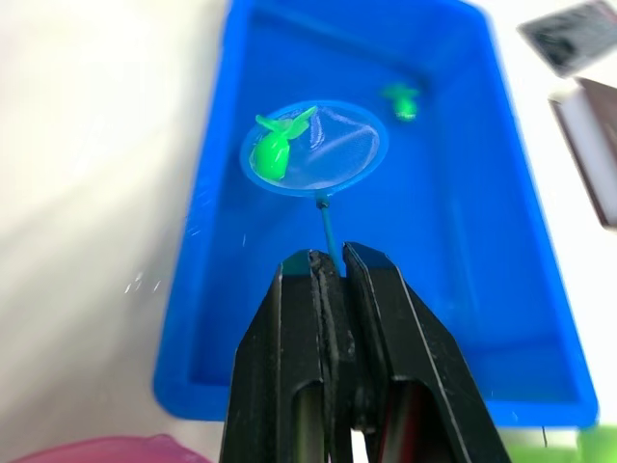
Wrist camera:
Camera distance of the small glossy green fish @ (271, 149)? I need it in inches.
approx. 7.7 inches
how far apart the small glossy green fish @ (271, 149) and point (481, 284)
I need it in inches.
approx. 6.4 inches
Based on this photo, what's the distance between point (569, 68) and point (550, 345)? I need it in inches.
approx. 15.6 inches
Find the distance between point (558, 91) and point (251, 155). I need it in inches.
approx. 15.8 inches
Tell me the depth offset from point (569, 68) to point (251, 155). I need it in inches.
approx. -9.5 inches
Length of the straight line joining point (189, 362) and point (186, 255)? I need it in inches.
approx. 1.6 inches
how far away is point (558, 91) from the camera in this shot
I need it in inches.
approx. 16.6 inches
